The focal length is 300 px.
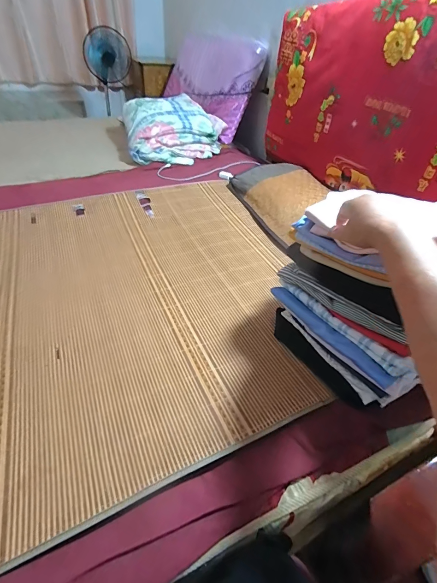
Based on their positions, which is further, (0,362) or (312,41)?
(312,41)

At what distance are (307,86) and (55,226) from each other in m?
0.994

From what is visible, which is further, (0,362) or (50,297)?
(50,297)

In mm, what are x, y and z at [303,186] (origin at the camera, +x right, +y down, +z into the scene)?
(297, -368, 1059)

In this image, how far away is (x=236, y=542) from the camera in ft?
1.347

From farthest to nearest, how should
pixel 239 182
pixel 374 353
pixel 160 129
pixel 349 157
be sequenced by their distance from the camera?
pixel 160 129 → pixel 239 182 → pixel 349 157 → pixel 374 353

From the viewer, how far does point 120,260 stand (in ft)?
2.818

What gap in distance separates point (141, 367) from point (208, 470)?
23.1 cm

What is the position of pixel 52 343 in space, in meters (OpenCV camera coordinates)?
(-0.338, 0.106, 0.615)

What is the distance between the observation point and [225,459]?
18.07 inches

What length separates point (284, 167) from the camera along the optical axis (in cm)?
120.2

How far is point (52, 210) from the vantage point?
100.9 cm

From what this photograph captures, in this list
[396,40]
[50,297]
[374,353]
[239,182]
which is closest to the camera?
[374,353]

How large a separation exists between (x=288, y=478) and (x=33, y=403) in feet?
1.447

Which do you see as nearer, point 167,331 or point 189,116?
point 167,331

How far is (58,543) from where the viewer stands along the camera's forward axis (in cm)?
37.3

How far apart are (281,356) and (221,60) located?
163.7cm

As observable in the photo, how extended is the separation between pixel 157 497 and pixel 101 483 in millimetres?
85

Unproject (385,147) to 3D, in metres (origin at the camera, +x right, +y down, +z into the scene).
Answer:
(0.495, -0.427, 0.893)

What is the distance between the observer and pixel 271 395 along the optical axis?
54.7 cm

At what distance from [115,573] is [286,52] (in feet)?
4.935

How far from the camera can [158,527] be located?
39.5 centimetres

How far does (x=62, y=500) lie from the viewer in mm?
413
